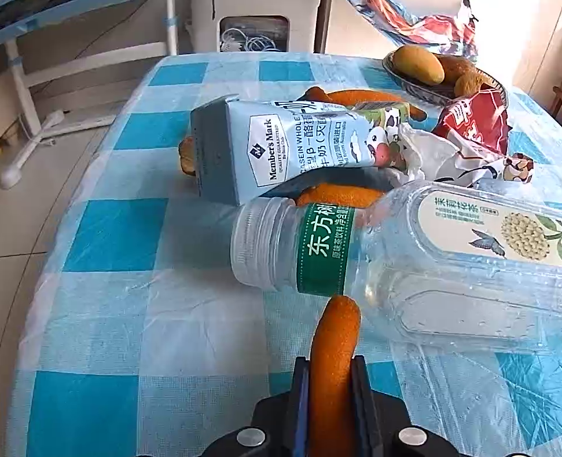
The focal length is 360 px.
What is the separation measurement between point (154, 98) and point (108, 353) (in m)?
0.242

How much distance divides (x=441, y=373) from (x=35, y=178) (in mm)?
1213

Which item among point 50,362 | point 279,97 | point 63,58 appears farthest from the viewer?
point 63,58

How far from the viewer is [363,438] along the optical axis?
0.072m

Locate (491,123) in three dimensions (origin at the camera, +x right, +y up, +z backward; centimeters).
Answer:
(16.3, 9.0, -24.1)

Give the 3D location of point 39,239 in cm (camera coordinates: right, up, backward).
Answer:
(-62.6, -0.4, -76.9)

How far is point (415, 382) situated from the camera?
132mm

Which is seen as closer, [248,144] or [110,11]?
[248,144]

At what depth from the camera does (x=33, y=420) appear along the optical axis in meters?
0.111

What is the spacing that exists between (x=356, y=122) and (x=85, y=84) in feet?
4.686

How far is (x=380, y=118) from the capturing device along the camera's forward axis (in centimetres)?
17.8

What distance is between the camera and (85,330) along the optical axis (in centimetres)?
14.5

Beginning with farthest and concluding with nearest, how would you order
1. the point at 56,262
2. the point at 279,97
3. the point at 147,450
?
the point at 279,97, the point at 56,262, the point at 147,450

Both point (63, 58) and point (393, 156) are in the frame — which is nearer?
point (393, 156)

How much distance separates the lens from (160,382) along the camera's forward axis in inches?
5.15

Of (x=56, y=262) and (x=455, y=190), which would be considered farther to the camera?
(x=56, y=262)

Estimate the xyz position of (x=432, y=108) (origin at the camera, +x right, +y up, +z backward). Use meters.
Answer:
(0.144, 0.123, -0.315)

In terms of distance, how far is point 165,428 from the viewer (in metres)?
0.117

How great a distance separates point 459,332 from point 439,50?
41.05 inches

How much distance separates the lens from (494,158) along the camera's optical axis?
7.24 inches

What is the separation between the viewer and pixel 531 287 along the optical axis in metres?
0.103

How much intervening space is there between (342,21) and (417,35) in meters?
0.217

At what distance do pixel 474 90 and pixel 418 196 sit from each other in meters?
0.264
